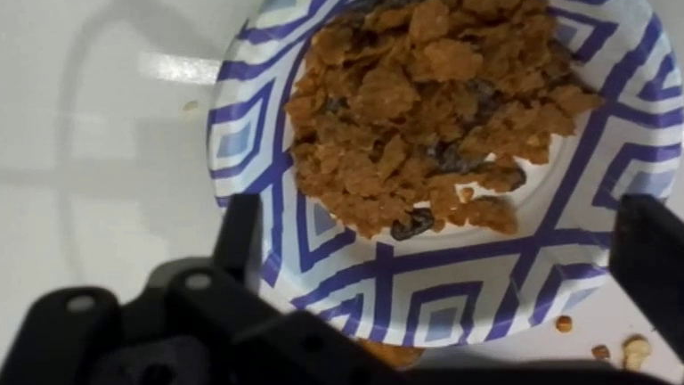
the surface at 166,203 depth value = 25.7 cm
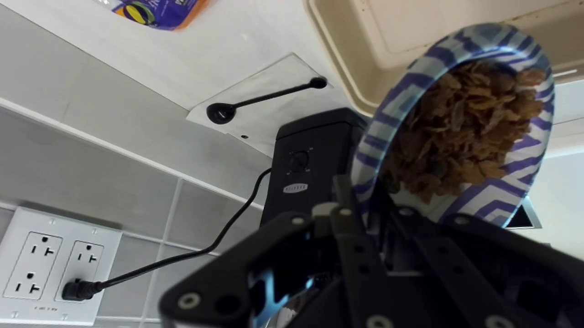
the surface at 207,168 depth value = 54.0 cm
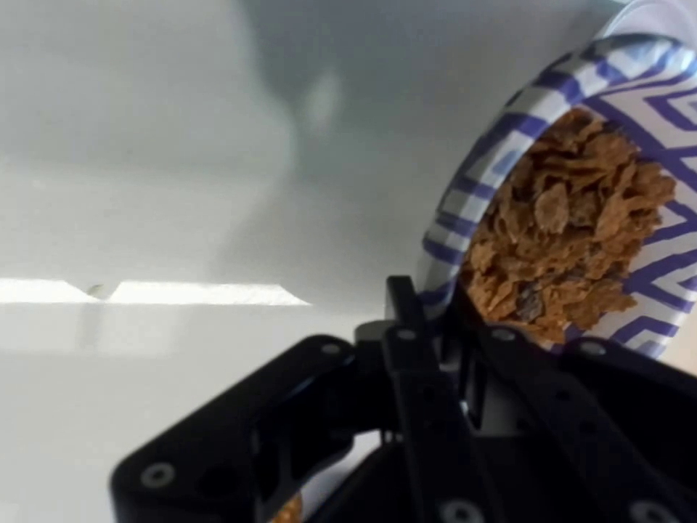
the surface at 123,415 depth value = 22.4 cm
